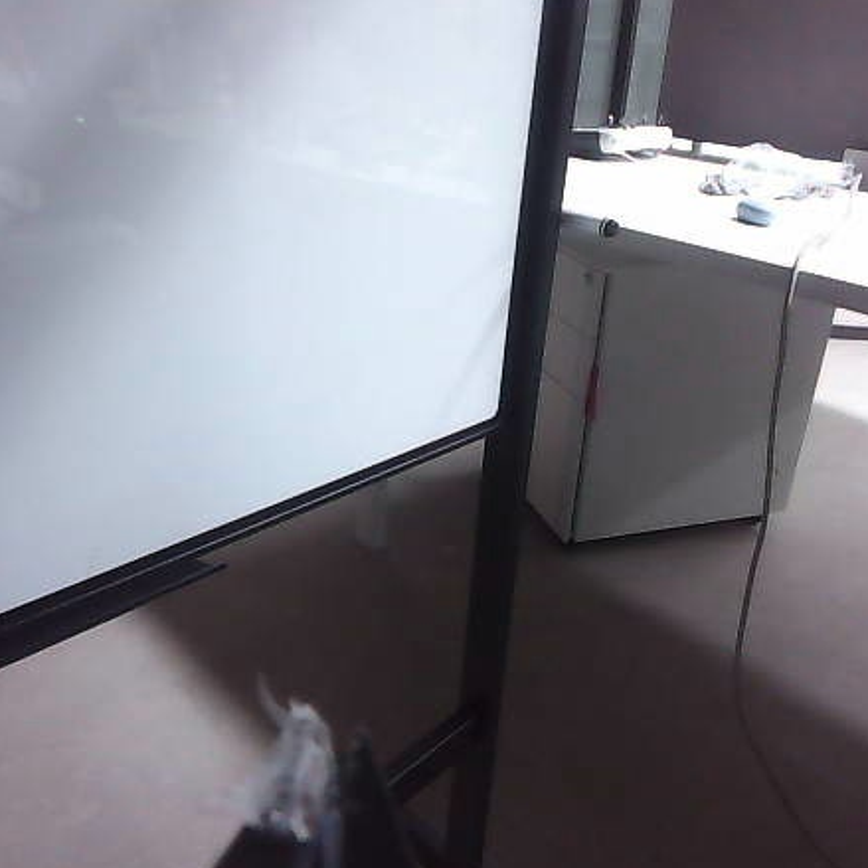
* **TCP approach distance the whiteboard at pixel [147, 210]:** 400 mm
* **the whiteboard left or right of hand:** Left
